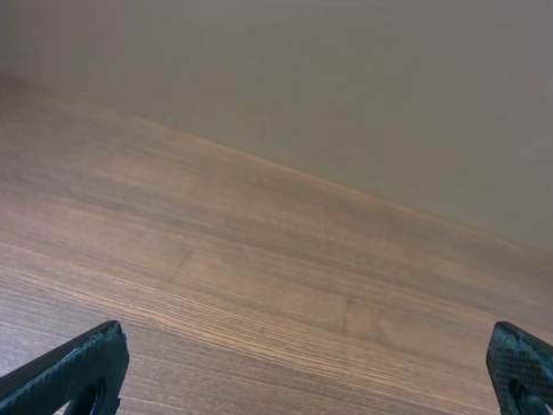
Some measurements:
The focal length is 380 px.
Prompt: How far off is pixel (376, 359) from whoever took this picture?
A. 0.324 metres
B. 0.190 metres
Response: A

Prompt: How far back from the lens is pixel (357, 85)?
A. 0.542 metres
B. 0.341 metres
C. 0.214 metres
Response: A

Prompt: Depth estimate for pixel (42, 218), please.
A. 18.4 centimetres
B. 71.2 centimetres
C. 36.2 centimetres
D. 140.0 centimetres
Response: C

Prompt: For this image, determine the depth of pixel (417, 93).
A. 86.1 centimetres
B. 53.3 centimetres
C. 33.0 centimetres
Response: B

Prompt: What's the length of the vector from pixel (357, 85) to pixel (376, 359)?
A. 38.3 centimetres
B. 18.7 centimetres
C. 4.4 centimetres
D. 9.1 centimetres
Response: A

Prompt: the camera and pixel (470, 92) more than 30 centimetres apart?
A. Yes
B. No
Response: A

